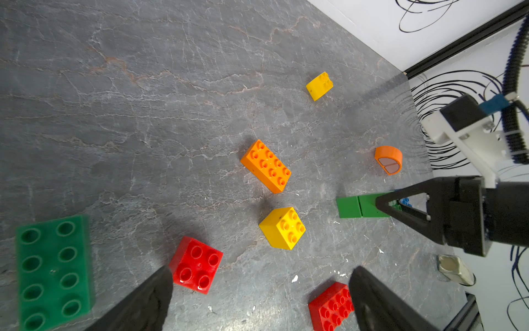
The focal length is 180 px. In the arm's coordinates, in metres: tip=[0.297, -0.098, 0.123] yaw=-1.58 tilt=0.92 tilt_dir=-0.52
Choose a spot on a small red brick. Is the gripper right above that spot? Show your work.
Small red brick: pixel (196, 264)
Where the gripper would land: (215, 255)
Gap right in the picture ≈ -0.015 m
Gap up in the picture ≈ -0.006 m
Picture right, in the arm's axes = (cos(yaw), sin(yaw)) = (cos(-1.58), sin(-1.58)) = (-0.009, -1.000)
Picture up, in the arm's axes = (-sin(yaw), cos(yaw)) = (1.000, -0.009)
Move = gap right * picture right + gap up * picture up = -0.015 * (-0.009, -1.000) + (-0.006) * (1.000, -0.009) = (-0.006, 0.015) m
New position = tip + move = (0.297, -0.098) + (-0.006, 0.015) = (0.291, -0.083) m
Distance to move = sqrt((-0.006)^2 + 0.015^2) = 0.016 m
Lined up (within 0.02 m)? 0.016 < 0.02, so yes
